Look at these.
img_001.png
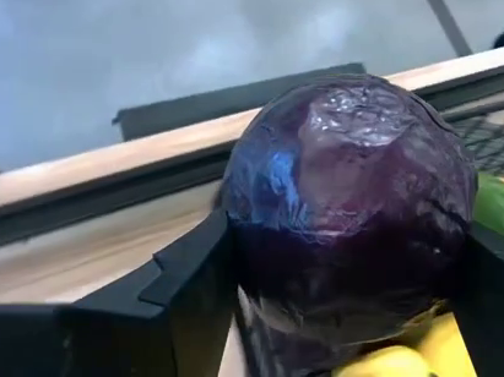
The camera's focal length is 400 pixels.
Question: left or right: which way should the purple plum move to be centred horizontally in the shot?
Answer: left

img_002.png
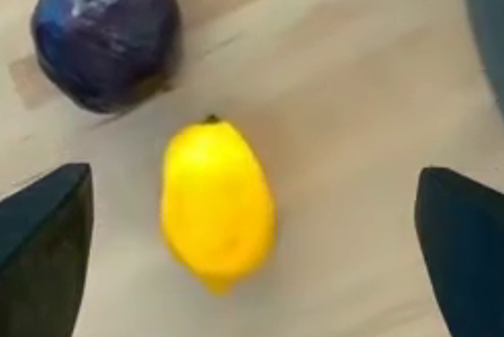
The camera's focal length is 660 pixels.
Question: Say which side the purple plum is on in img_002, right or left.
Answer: left

